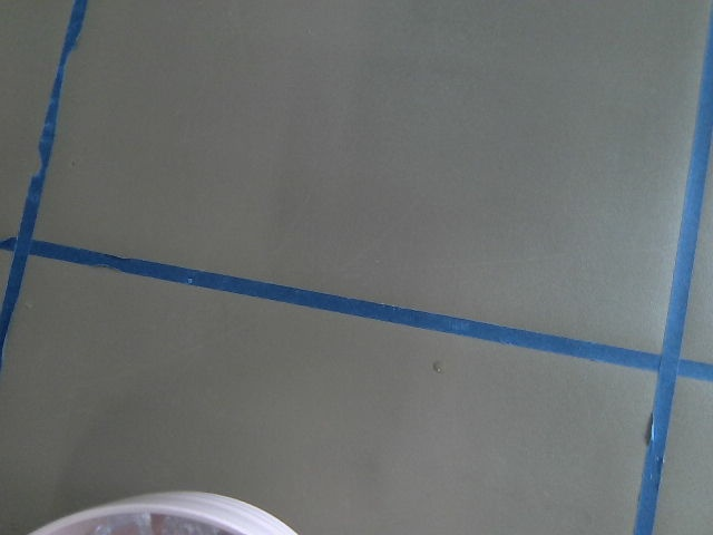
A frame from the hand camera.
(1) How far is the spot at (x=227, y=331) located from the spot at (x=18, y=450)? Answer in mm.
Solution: About 151 mm.
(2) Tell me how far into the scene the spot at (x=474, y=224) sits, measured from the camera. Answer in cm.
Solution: About 31.1 cm.
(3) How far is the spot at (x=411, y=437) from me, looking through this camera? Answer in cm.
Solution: About 30.4 cm.
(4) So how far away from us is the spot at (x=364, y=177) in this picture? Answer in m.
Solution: About 0.317 m.
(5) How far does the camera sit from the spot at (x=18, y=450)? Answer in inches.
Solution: About 12.5 in.
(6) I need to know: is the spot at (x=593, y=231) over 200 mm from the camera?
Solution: Yes.
